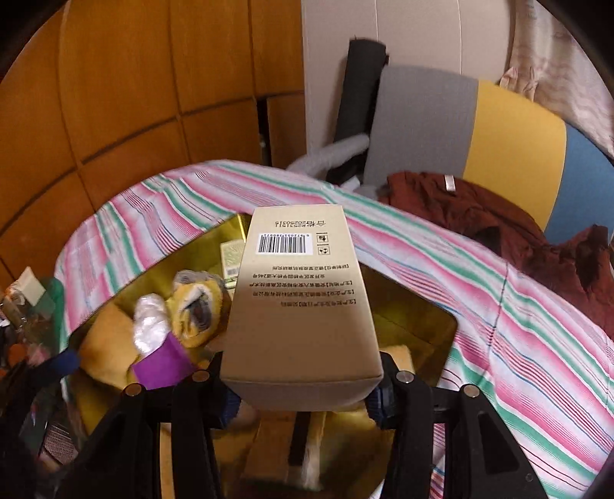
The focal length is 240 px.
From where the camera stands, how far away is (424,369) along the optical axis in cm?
16.1

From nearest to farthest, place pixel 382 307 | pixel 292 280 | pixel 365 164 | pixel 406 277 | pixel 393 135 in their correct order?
pixel 292 280 < pixel 382 307 < pixel 406 277 < pixel 393 135 < pixel 365 164

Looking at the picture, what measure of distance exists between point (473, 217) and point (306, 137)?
104.9 centimetres

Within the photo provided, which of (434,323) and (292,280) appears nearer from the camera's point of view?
(292,280)

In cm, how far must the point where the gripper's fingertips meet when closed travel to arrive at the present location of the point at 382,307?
11.0

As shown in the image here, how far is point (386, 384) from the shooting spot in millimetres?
69

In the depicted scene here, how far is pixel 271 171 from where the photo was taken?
1.608 feet

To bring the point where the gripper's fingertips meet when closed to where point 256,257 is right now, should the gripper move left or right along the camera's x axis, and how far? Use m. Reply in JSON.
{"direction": "left", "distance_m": 0.020}

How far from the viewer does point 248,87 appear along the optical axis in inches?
30.13

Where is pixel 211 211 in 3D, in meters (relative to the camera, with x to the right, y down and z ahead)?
(-0.161, -0.103, 0.393)

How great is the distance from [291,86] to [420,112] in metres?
0.69

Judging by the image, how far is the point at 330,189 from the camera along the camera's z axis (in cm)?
40.8

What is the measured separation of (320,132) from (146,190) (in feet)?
3.35

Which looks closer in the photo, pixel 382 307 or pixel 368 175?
pixel 382 307

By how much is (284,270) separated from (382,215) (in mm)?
295

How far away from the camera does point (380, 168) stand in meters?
0.80

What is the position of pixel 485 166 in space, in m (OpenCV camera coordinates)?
(0.608, -0.337, 0.548)

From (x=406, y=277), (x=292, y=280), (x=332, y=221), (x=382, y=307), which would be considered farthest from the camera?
(x=406, y=277)

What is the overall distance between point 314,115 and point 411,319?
1.30 meters

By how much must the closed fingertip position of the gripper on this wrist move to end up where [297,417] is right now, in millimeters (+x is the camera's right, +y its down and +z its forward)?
(-3, 65, 8)

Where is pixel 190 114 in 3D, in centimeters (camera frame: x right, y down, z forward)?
(-39.5, -55.2, 64.2)

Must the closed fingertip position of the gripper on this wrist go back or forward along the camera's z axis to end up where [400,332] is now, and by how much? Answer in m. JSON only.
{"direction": "forward", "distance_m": 0.073}

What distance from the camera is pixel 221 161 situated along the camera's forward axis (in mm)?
592

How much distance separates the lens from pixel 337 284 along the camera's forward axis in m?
0.09

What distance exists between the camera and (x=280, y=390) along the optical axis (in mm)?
65

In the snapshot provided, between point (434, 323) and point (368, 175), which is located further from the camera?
point (368, 175)

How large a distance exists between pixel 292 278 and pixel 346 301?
22 mm
